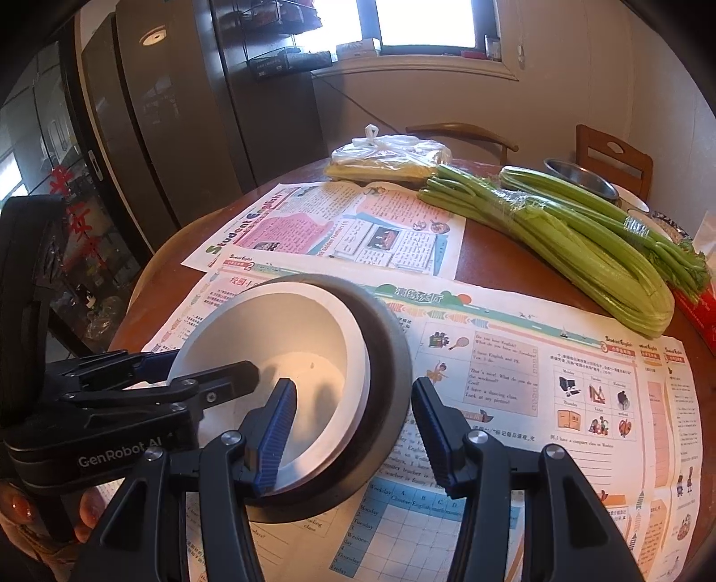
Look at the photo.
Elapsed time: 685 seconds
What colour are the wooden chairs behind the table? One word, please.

Brown

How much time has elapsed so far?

So far, 685 seconds have elapsed.

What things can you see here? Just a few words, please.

Bowls, celery, newspapers, plastic bag, table, chairs, window, gripper

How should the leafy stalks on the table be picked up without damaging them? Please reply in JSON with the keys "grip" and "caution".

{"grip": "hold gently around the thick middle of the bundle", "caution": "avoid squeezing hard, as the stalks can snap or bruise"}

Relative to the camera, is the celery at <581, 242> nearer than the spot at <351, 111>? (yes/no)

yes

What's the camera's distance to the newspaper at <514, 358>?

Maybe 0.200 metres.

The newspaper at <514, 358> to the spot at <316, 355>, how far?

I'd say 0.161 metres.

